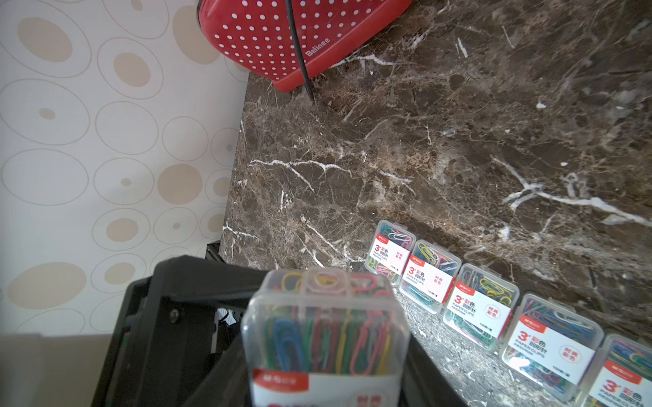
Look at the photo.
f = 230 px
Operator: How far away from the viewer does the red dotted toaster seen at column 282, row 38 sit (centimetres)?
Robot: I'd estimate 32.0 cm.
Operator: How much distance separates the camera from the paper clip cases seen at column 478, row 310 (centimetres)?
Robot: The depth is 23.4 cm.
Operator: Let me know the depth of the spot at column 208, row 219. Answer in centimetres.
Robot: I'd estimate 68.4 cm.
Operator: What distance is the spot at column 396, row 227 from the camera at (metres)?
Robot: It's roughly 0.298 m from the lens.
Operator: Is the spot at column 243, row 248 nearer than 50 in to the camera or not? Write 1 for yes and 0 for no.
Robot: 1
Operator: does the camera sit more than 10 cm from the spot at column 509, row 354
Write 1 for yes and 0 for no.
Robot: 1
